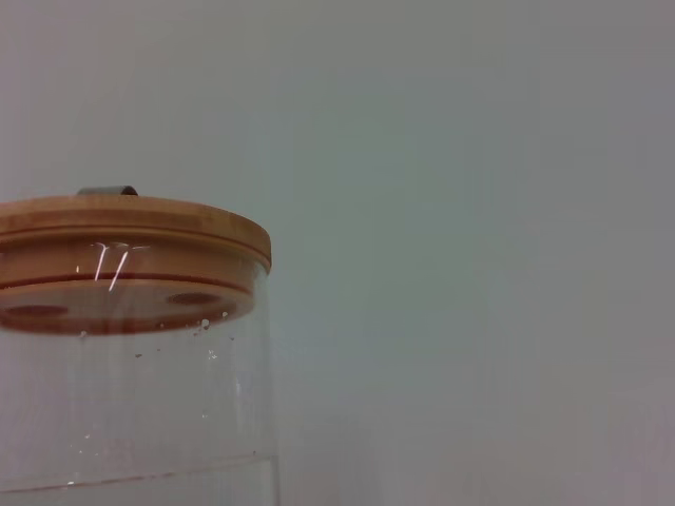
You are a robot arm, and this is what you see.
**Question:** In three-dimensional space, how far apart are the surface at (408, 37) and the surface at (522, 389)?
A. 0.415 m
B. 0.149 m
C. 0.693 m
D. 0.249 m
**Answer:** D.

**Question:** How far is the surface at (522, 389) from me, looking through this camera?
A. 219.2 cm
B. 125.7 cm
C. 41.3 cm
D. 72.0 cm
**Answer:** C.

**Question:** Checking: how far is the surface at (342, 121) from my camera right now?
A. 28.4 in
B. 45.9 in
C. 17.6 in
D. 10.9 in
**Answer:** C.

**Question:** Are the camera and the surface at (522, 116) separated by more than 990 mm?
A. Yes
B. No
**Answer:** B.

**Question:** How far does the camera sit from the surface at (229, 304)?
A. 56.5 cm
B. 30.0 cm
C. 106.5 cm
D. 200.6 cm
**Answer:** B.

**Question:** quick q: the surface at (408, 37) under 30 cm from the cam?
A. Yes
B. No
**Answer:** B.

